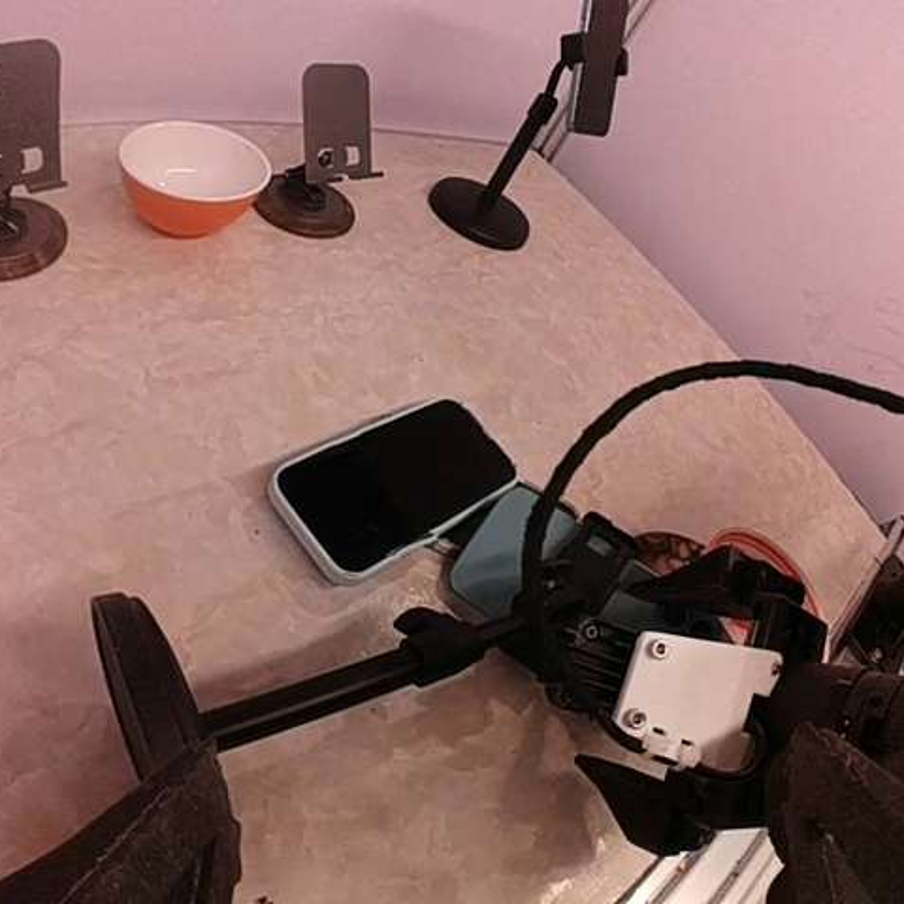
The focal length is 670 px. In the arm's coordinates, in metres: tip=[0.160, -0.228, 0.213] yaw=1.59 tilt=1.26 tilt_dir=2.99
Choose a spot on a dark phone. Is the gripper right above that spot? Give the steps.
Dark phone: at (379, 490)
Going straight down, the gripper lands at: (273, 882)
Gap right in the image ≈ 0.021 m
Gap up in the image ≈ 0.205 m
Image right, in the arm's axes = (cos(yaw), sin(yaw)) = (cos(1.59), sin(1.59)) = (-0.019, 1.000)
Image up, in the arm's axes = (-sin(yaw), cos(yaw)) = (-1.000, -0.019)
Move = gap right · image right + gap up · image up = 0.021 · (-0.019, 1.000) + 0.205 · (-1.000, -0.019) = (-0.205, 0.017) m
Goal = tip + move = (0.160, -0.228) + (-0.205, 0.017) = (-0.045, -0.211) m
Length of the move = √((-0.205)² + 0.017²) = 0.206 m
Lined up (within 0.02 m)? 0.206 ≥ 0.02, so no
